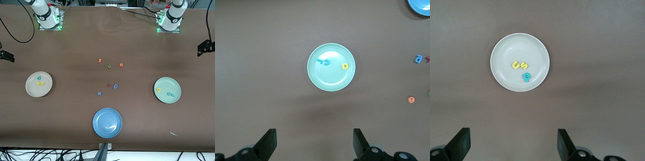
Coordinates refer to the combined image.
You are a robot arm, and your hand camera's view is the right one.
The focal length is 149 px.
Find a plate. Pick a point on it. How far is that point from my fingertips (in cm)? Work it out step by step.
Where the fingertips would meet: at (515, 132), depth ≈ 16.4 cm
Plate: at (508, 55), depth ≈ 51.0 cm
Ahead = object depth − fingertip depth = 51.0 − 16.4 = 34.6 cm
Right of the fingertips ≈ -4.4 cm
Down from the fingertips ≈ -13.9 cm
Distance = √(ahead² + right² + down²) = √(34.6² + (-4.4)² + (-13.9)²) = 37.5 cm
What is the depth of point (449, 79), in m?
0.535
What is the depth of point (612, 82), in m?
0.545
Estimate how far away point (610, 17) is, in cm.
48.8
